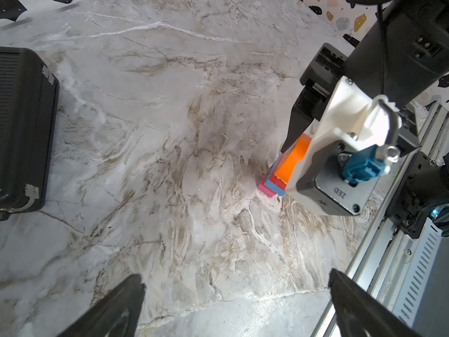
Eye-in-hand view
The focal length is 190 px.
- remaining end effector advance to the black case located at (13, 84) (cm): 20.2
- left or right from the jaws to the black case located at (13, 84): left
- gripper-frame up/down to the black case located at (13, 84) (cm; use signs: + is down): -7.5
